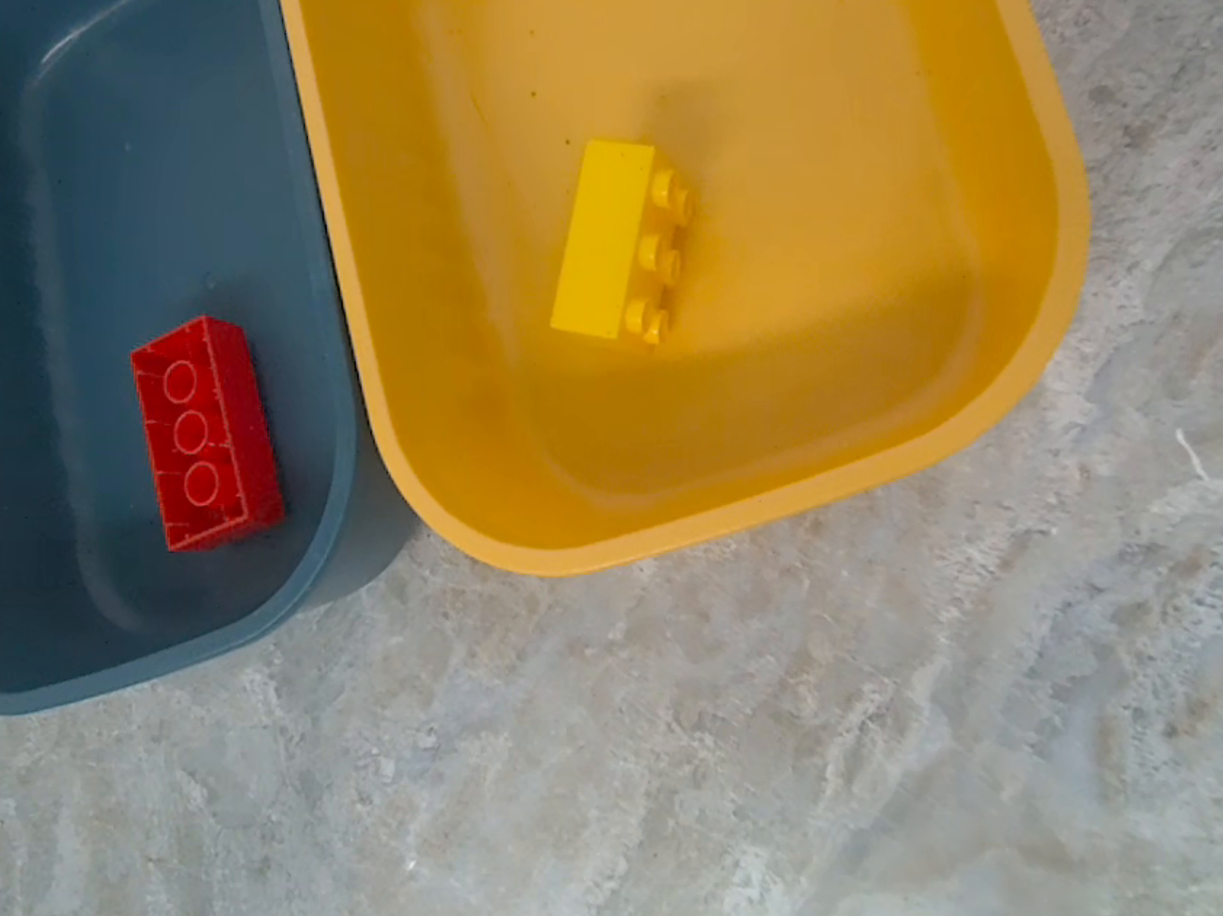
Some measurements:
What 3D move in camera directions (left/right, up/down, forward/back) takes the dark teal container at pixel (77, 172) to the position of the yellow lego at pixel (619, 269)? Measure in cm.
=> Right by 19.5 cm, down by 5.1 cm and back by 10.8 cm
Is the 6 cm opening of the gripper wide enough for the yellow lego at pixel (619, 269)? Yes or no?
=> Yes
